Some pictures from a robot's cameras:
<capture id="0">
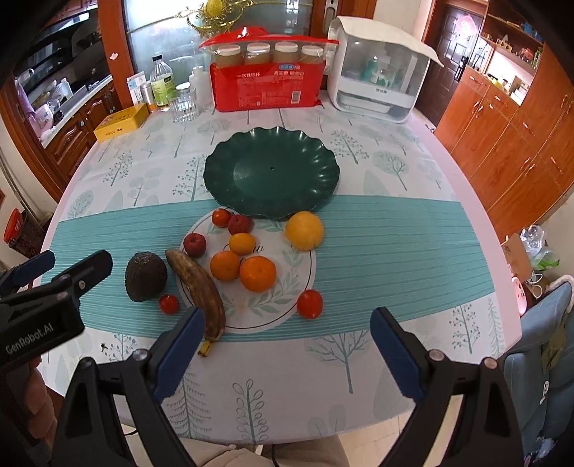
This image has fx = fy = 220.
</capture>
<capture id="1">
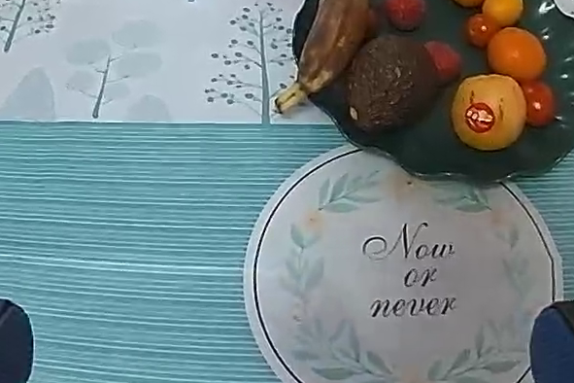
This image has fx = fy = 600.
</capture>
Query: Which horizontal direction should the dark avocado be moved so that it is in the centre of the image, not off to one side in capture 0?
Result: Right.
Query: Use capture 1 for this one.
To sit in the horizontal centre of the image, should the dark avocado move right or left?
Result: Left.
